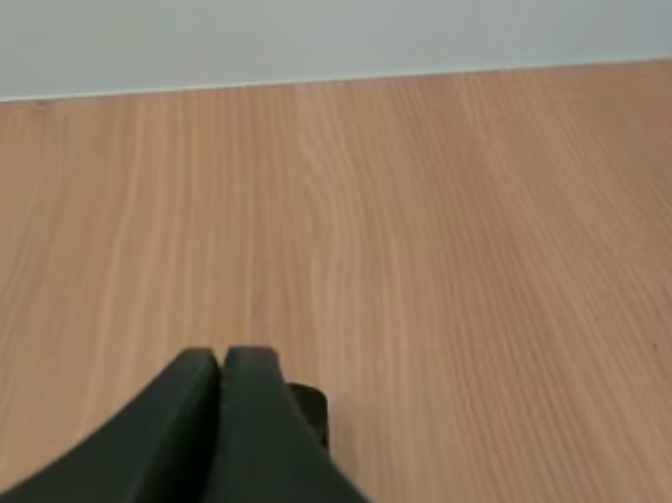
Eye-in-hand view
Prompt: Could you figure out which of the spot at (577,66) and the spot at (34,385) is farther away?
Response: the spot at (577,66)

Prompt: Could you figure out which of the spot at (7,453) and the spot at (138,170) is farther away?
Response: the spot at (138,170)

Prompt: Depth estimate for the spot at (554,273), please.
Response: 0.318 meters

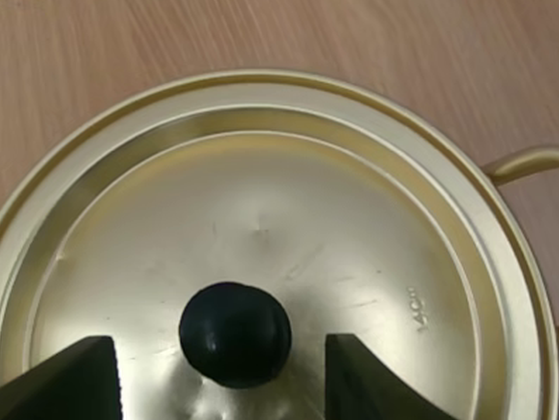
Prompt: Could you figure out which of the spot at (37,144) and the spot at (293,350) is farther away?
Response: the spot at (37,144)

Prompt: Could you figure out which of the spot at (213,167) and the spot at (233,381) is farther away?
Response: the spot at (213,167)

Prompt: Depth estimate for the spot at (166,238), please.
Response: 0.169 meters

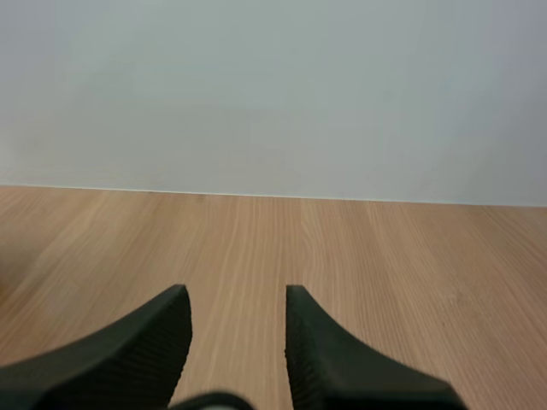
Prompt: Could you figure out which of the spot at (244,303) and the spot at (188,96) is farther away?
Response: the spot at (188,96)

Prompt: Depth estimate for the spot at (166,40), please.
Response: 0.340 meters

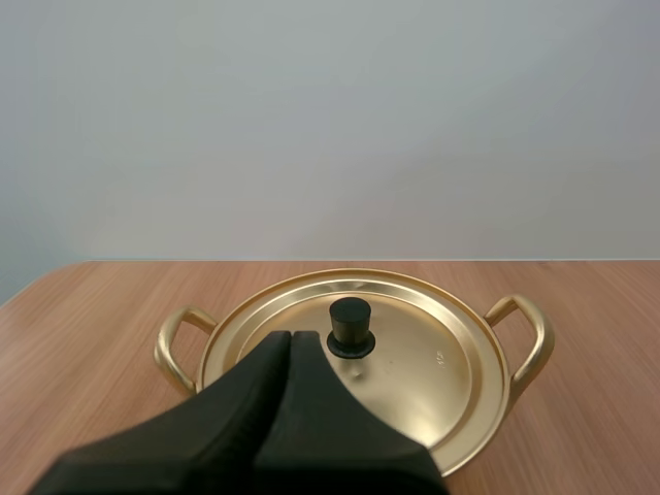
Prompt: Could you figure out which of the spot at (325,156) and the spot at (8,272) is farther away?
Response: the spot at (8,272)

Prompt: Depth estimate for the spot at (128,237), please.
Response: 0.448 meters

